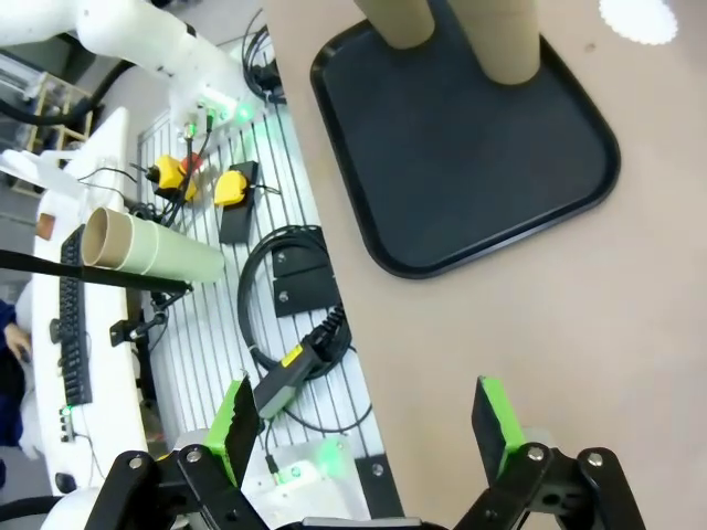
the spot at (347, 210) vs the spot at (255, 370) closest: The spot at (347, 210)
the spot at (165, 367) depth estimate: 730 millimetres
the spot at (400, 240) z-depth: 387 millimetres
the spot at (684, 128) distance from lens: 272 millimetres
